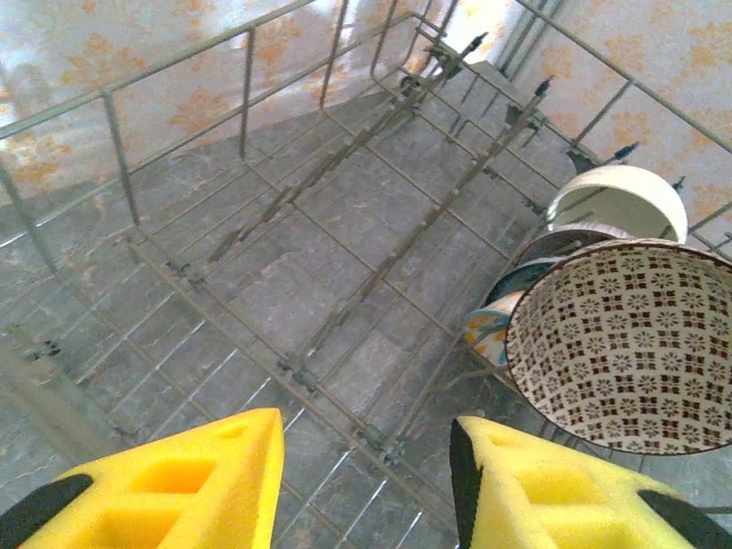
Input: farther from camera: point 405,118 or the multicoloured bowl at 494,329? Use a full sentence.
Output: Comparing the multicoloured bowl at 494,329 and point 405,118, the more distant object is point 405,118.
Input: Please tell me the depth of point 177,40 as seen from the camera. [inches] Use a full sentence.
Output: The range from the camera to point 177,40 is 13.7 inches.
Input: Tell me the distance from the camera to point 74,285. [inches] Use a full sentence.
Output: The depth at point 74,285 is 13.5 inches.
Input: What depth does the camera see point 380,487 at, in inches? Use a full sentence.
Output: The z-distance from the camera to point 380,487 is 12.9 inches.
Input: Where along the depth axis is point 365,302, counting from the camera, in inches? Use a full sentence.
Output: The camera sees point 365,302 at a depth of 15.9 inches.
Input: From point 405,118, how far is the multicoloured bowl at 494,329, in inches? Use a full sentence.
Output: The Euclidean distance from point 405,118 to the multicoloured bowl at 494,329 measures 12.4 inches.
